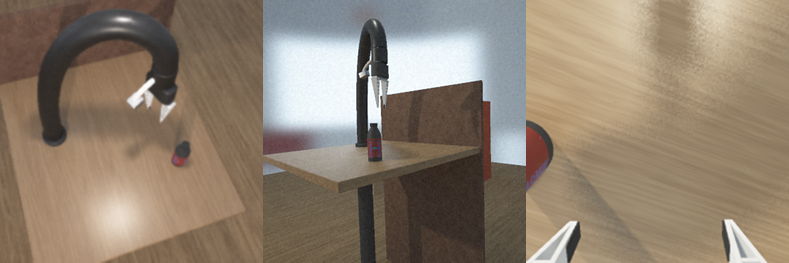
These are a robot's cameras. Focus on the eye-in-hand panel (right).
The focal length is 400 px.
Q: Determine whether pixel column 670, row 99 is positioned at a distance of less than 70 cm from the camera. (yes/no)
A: yes
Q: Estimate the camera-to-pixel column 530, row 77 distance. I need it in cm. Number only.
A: 34.9
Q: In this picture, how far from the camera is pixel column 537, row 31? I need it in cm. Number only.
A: 33.8
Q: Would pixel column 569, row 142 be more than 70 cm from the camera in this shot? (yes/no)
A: no
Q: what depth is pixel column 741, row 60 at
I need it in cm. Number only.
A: 33.6
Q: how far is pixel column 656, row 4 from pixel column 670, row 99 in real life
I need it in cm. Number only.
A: 7.8
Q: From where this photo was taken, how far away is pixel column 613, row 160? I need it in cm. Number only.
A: 36.7
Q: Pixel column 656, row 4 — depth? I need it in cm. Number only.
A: 32.7
